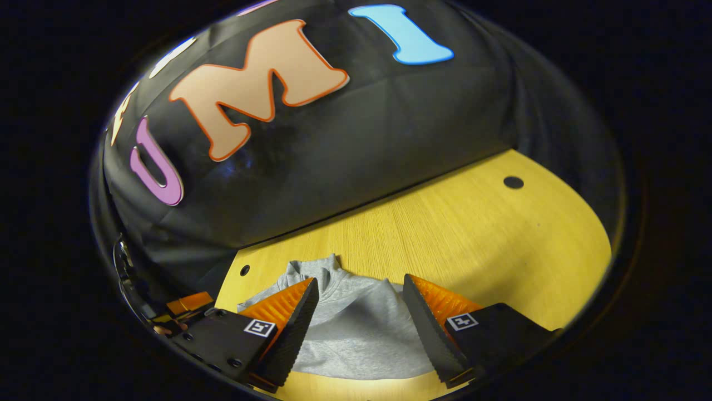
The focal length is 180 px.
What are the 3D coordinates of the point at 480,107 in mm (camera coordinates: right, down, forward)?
(291, -262, 285)

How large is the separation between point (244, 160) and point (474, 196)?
1.790 feet

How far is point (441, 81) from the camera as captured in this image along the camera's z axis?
10.23 inches

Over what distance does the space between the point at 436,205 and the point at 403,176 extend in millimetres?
115

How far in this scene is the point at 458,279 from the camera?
242 millimetres

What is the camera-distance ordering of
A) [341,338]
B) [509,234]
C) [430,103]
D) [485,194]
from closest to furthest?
[341,338] < [509,234] < [430,103] < [485,194]

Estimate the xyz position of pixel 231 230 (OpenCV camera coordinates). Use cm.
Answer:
(-38.8, 8.9, 44.7)

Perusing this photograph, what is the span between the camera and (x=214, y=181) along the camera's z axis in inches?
13.48

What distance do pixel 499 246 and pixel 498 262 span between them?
0.037 metres

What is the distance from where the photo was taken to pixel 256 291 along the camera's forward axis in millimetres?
415

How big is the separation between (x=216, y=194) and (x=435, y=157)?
1.839 feet

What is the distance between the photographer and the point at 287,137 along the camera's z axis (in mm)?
326

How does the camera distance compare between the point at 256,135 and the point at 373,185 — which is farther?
the point at 373,185

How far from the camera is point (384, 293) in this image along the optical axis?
25.7cm

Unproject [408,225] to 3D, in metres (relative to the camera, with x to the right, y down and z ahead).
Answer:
(0.117, 0.054, 0.393)

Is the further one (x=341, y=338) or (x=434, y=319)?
(x=341, y=338)

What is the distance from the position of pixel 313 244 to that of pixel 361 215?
165 mm

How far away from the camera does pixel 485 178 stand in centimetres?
38.7

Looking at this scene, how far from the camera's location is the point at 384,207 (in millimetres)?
481

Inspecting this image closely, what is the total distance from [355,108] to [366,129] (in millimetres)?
56

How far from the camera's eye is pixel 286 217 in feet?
1.483

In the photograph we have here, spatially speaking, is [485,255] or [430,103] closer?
[485,255]

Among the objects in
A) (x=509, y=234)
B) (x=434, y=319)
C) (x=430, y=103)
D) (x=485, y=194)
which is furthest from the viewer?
(x=485, y=194)
